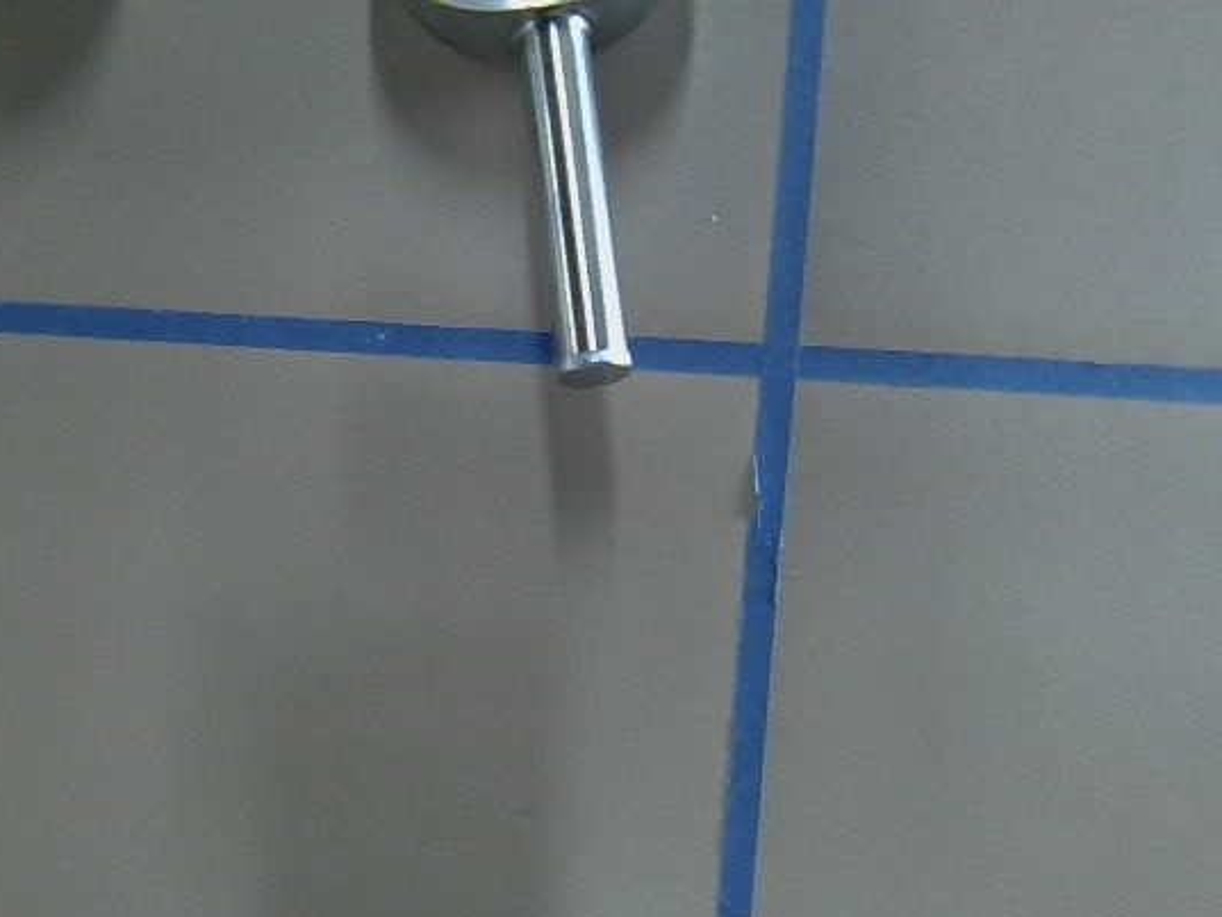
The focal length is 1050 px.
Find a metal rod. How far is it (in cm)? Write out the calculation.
Position in the image: (592, 351)
Endpoints: (547, 203), (606, 196)
Apparent span = √((606 - 547)² + (203 - 196)²) = 59 px
Actual span ≈ 1.5 cm
Distance from the camera = focal length · actual span / apparent span = 1050 · 1.5 / 59 = 26.7 cm
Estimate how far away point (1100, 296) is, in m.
0.30
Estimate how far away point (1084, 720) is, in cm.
29.9
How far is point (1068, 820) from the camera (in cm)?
29.9
